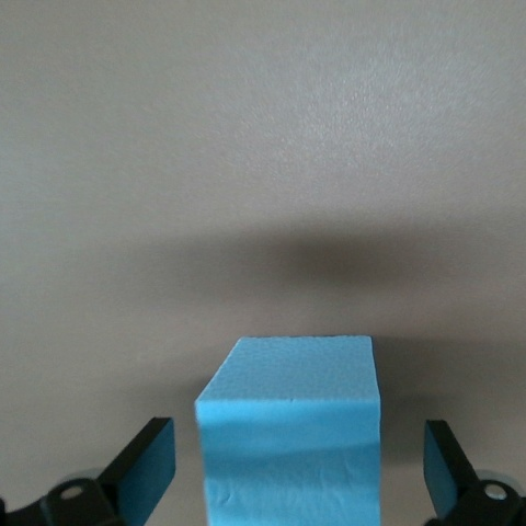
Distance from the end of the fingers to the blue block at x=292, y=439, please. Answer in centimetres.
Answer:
roughly 3.9 cm
